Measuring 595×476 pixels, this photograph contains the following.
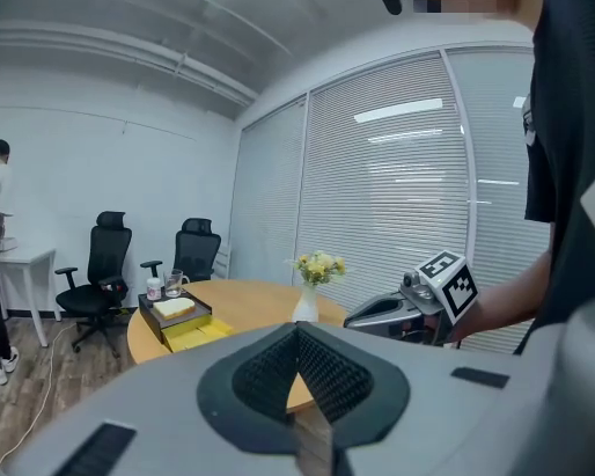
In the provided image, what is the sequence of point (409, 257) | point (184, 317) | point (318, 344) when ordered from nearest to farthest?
point (318, 344)
point (184, 317)
point (409, 257)

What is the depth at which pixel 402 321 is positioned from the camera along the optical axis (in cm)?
19.8

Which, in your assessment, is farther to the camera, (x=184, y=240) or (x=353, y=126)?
(x=184, y=240)

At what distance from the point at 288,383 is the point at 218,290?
100.7 centimetres

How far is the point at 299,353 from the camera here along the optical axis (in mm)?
95

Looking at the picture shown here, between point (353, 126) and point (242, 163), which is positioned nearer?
point (353, 126)

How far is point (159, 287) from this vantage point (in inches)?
21.99

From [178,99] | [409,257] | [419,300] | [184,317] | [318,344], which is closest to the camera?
[318,344]

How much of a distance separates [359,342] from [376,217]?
99.6 cm

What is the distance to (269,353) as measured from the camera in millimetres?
72

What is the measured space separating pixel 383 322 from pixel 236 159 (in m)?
2.352

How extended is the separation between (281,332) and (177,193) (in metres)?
2.192

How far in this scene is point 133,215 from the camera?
1.406 m

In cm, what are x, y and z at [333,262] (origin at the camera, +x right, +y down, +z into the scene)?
(13.8, 9.2, 65.1)

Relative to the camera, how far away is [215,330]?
0.557 m

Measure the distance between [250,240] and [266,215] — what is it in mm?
348

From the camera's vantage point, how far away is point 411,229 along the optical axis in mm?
831

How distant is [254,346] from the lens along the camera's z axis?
2.87 inches

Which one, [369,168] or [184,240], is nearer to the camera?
[369,168]

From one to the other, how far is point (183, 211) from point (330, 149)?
1709 millimetres

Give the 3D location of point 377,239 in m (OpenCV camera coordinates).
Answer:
(0.458, 0.009, 0.951)

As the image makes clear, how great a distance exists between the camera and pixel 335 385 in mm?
65

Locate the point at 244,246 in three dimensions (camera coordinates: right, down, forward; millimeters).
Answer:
(-567, 90, 1831)
